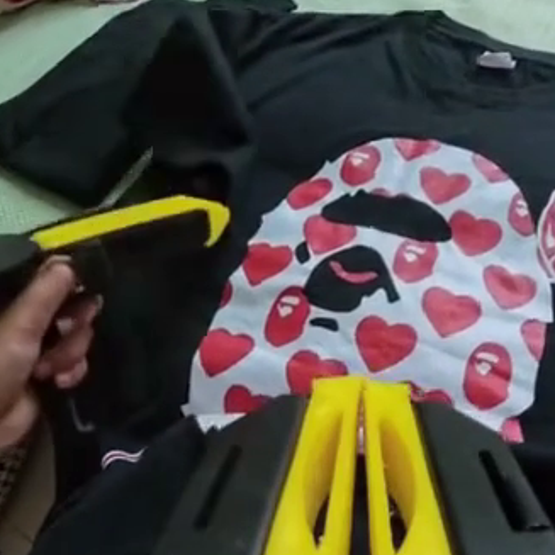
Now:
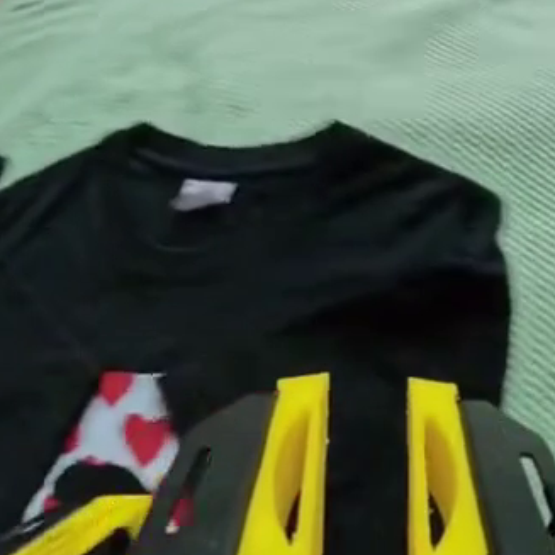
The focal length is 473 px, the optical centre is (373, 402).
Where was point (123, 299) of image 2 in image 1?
[425, 101]
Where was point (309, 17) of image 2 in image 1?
[548, 1]
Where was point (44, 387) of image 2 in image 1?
[337, 137]
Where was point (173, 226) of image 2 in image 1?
[470, 75]
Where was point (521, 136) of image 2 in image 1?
out of view
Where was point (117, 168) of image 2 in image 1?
[418, 31]
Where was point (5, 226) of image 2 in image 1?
[301, 38]
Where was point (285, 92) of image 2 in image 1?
[543, 32]
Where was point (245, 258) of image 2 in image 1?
[531, 104]
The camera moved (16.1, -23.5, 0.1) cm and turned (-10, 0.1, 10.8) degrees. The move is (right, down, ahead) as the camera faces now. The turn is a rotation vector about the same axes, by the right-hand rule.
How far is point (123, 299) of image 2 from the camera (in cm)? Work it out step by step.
In image 1: (425, 101)
Lens distortion: too large to triangulate
Estimated depth: about 29.4 cm
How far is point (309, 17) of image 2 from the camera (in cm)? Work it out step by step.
In image 1: (548, 1)
Lens distortion: too large to triangulate
Estimated depth: about 32.5 cm
